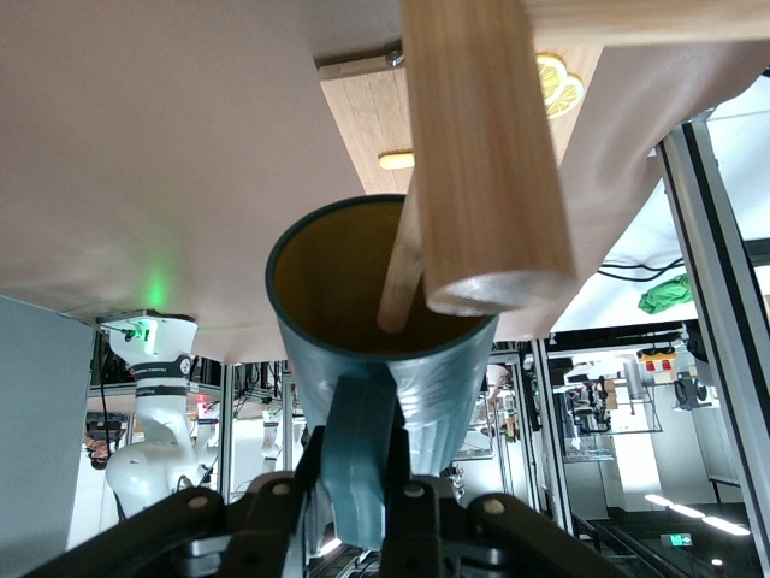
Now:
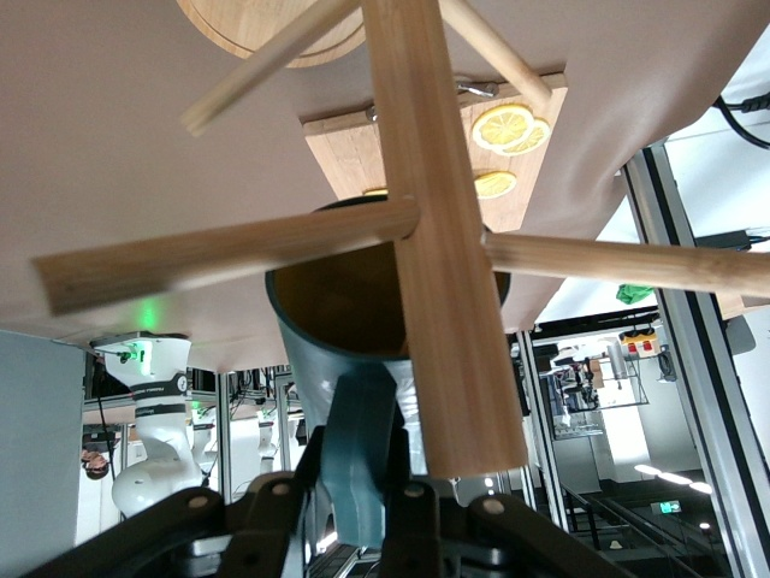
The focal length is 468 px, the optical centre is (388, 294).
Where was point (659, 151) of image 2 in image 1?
[701, 127]
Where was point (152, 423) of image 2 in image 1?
[152, 403]
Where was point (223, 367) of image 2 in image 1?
[229, 358]
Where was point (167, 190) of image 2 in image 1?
[175, 141]
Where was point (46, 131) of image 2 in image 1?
[47, 56]
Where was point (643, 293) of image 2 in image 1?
[667, 302]
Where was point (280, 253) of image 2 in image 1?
moved
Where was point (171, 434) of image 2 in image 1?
[170, 416]
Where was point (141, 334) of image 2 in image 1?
[147, 312]
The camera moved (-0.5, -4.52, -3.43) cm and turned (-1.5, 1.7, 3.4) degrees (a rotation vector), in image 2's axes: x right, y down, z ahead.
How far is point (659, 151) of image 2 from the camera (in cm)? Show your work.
Same point in image 1: (701, 127)
Lens distortion: small
Without the rotation = (701, 127) rotated by (1.5, -1.7, -3.4) degrees = (674, 99)
Disparity in y = 99 − 151 = -52 px
Pixels from centre = 99 − 294 = -195 px
Depth = (focal length × move down − pixels from centre × move ahead) / disparity = (468 × (-4.52) − (-195) × (-3.43)) / (-52) = (-2115.36 − 668.85) / (-52) = -2784.21 / (-52) = 53.5 cm
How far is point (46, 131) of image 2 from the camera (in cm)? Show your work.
Same point in image 1: (47, 56)
Lens distortion: small
Without the rotation = (47, 56) rotated by (1.5, -1.7, -3.4) degrees = (6, 57)
Disparity in y = 57 − 131 = -74 px
Pixels from centre = 57 − 294 = -237 px
Depth = (focal length × move down − pixels from centre × move ahead) / disparity = (468 × (-4.52) − (-237) × (-3.43)) / (-74) = (-2115.36 − 812.91) / (-74) = -2928.27 / (-74) = 39.6 cm
